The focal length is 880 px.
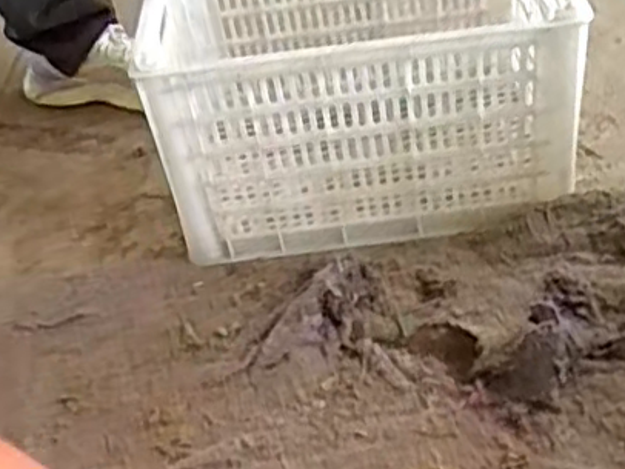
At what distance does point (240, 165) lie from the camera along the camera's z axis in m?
0.971

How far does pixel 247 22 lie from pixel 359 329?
0.467 m

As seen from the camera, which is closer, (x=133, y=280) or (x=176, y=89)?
(x=176, y=89)

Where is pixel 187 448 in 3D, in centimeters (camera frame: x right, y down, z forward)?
(-11.9, 20.4, 85.8)

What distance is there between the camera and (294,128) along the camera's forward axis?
0.934 m

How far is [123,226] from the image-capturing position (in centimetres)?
112.0

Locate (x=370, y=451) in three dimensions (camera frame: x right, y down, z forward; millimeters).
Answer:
(55, 204, 833)

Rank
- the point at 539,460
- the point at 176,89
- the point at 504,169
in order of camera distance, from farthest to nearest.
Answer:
the point at 504,169, the point at 176,89, the point at 539,460

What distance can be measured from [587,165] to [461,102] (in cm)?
24.7

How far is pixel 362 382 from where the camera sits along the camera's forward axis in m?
0.890

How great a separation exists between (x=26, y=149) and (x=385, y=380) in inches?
25.31

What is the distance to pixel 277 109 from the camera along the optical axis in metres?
0.921

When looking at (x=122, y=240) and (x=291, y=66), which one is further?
(x=122, y=240)

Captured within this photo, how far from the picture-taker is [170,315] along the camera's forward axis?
979 millimetres

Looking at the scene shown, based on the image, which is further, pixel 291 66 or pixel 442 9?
pixel 442 9

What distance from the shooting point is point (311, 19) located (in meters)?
1.169

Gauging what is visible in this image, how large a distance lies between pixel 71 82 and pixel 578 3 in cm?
75.0

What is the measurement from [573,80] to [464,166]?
0.515 feet

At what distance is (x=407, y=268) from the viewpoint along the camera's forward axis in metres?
0.976

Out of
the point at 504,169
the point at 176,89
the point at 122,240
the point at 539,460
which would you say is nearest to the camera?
the point at 539,460

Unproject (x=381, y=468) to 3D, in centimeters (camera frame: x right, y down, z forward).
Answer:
(6.4, 21.6, 81.7)

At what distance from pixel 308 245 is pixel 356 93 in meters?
0.221

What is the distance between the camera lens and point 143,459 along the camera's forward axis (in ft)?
2.827
